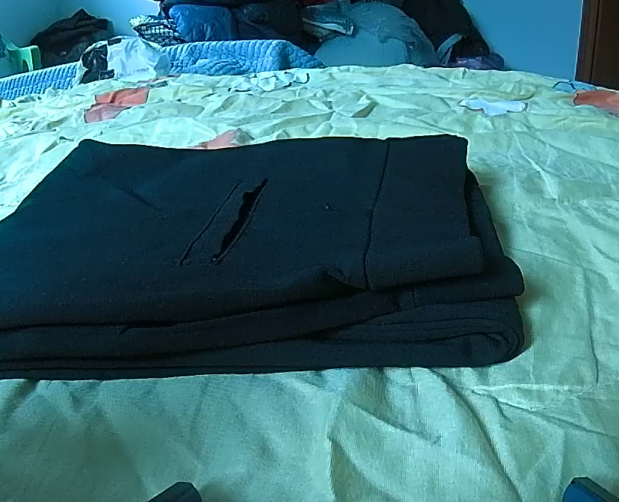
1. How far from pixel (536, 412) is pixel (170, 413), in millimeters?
120 millimeters
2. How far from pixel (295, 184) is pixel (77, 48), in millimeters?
2704 millimeters
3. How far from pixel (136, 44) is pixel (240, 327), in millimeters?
938 millimeters
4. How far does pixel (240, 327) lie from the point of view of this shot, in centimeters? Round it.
19 centimeters
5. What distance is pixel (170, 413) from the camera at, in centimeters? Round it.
18 centimeters
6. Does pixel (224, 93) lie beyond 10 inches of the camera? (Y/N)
Y
